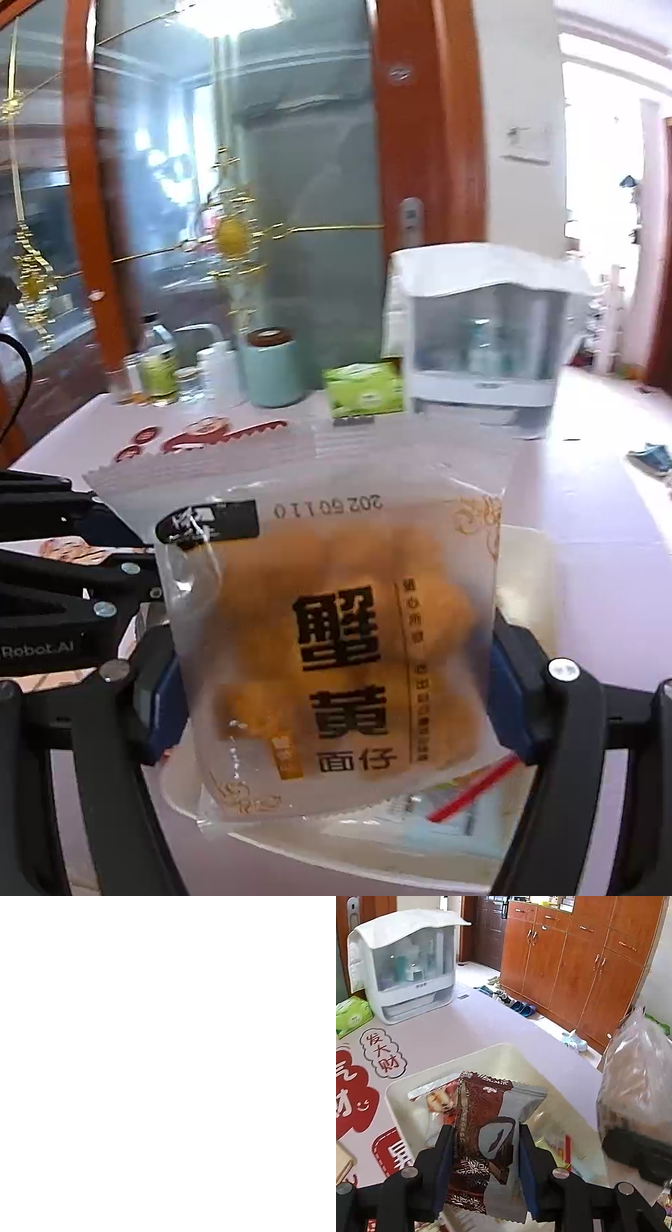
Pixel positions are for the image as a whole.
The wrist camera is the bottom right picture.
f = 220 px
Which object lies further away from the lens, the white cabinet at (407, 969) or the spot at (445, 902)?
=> The spot at (445, 902).
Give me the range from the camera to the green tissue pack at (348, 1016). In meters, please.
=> 0.46 meters.
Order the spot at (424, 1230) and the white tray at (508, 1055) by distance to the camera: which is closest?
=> The spot at (424, 1230).
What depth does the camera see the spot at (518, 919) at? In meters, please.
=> 1.71 meters.
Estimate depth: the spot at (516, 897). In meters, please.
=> 1.62 meters.
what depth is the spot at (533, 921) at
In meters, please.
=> 1.62 meters.
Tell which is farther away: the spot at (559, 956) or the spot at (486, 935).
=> The spot at (486, 935).
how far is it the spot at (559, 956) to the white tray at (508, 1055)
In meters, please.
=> 1.57 meters.
